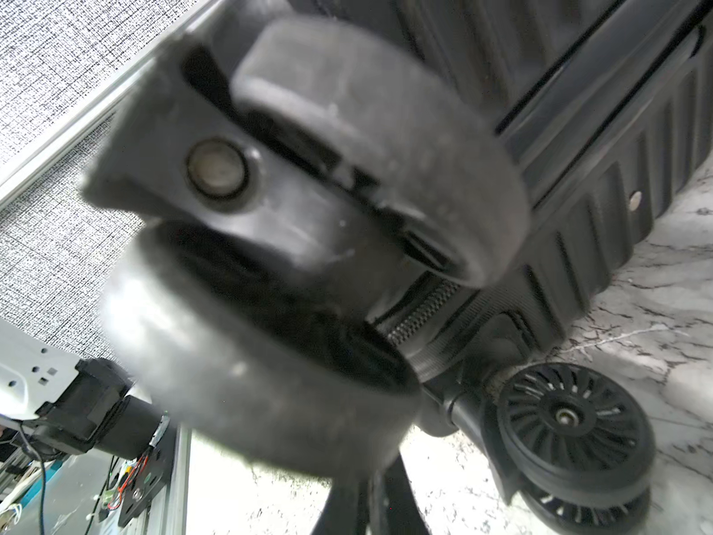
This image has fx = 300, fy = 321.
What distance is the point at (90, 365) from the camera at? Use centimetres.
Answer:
Around 39.0 cm
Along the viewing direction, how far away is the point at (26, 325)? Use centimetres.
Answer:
Around 60.9 cm
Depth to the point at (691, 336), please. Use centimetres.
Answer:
Around 14.0 cm
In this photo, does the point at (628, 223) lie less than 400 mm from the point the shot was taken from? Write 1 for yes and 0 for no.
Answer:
1
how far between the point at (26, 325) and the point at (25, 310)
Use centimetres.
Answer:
Around 2.9 cm
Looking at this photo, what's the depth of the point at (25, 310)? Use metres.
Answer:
Around 0.602 m
